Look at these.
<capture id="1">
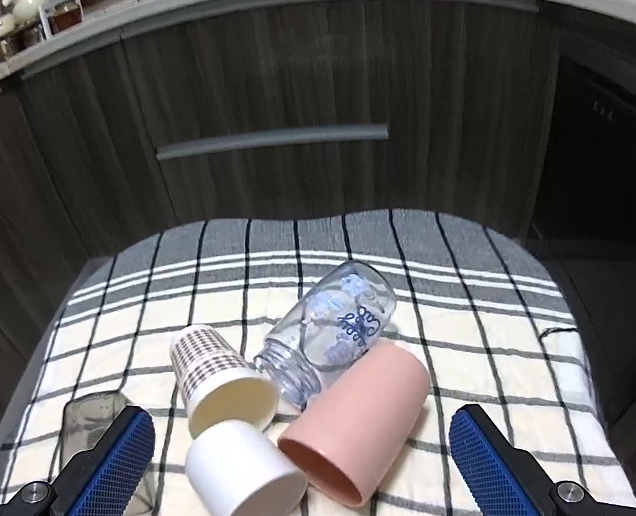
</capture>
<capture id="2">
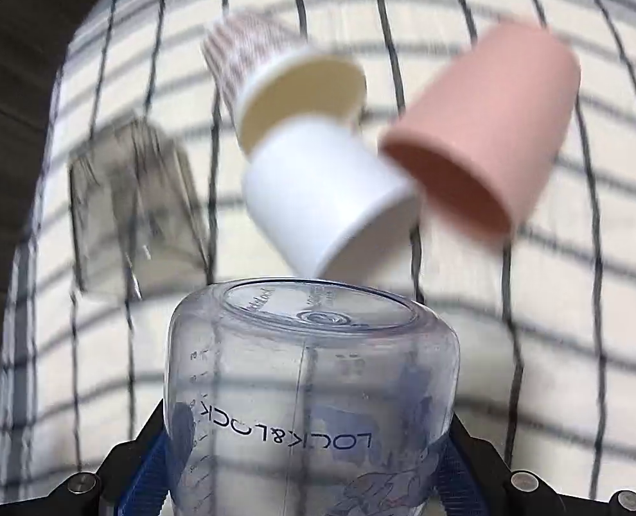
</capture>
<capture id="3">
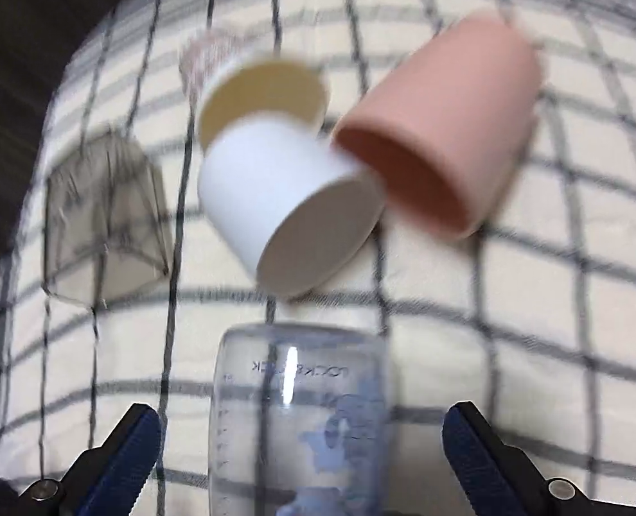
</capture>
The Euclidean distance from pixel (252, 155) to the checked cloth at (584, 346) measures 17cm.
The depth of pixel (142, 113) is 27cm.
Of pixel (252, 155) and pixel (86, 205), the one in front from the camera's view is pixel (252, 155).
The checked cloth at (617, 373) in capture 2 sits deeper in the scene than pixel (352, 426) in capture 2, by 10cm.
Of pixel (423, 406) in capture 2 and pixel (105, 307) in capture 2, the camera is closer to pixel (423, 406) in capture 2.
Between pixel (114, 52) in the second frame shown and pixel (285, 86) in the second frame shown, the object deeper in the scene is pixel (114, 52) in the second frame shown.
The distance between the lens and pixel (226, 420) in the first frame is 26cm.
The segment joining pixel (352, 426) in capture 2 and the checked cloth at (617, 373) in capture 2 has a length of 19cm.
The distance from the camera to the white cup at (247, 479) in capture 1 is 20cm.
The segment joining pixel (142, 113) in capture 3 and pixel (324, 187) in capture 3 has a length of 21cm.
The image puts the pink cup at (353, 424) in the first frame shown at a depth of 23cm.
